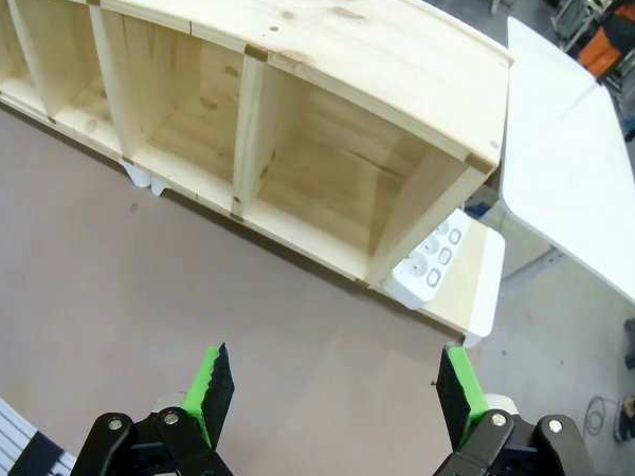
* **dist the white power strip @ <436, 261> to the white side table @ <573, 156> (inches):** 30.8
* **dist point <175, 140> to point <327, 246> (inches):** 10.8
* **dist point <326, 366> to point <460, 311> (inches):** 8.4
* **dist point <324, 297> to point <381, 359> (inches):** 4.8
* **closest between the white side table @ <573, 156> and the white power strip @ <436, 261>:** white power strip
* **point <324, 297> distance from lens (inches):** 21.8
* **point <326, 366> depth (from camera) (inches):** 20.0
